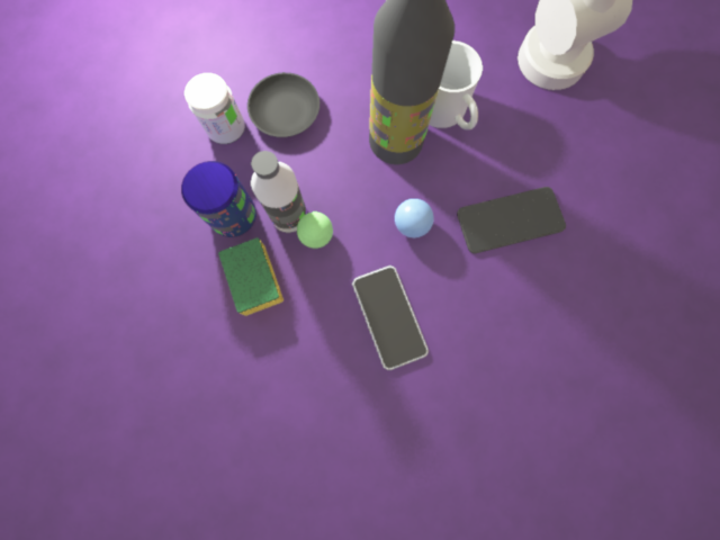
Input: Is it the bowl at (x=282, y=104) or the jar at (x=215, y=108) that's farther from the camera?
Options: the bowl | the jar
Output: the bowl
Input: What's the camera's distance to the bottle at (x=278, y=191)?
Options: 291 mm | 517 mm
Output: 517 mm
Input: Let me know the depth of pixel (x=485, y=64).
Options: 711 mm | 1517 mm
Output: 711 mm
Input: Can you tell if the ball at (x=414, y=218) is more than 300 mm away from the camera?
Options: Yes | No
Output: Yes
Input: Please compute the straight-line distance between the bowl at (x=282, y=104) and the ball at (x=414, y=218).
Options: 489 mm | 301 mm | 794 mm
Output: 301 mm
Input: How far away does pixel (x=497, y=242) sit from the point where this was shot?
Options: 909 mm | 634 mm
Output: 634 mm
